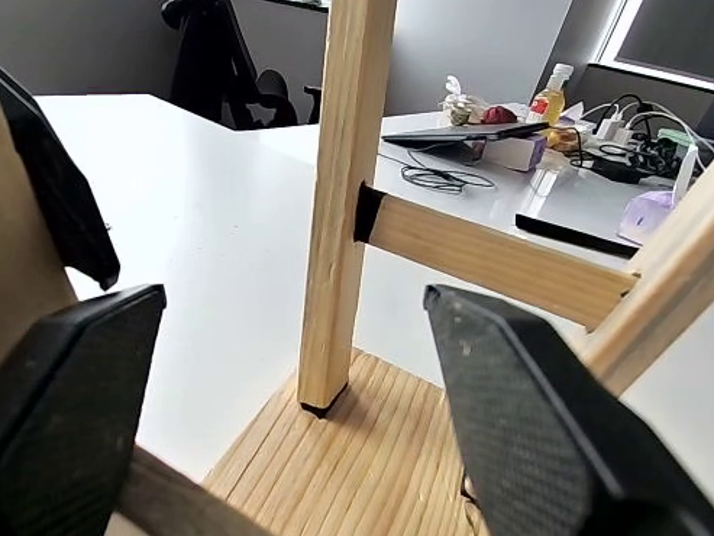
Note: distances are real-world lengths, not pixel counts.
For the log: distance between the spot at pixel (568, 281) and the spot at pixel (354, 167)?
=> Just about 88 millimetres.
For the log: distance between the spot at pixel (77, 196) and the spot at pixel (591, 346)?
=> Just about 167 millimetres.
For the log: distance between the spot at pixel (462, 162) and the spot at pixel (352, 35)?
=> Just about 628 millimetres.
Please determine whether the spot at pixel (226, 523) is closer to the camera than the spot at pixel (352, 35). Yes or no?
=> Yes.
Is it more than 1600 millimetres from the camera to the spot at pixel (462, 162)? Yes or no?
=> No.
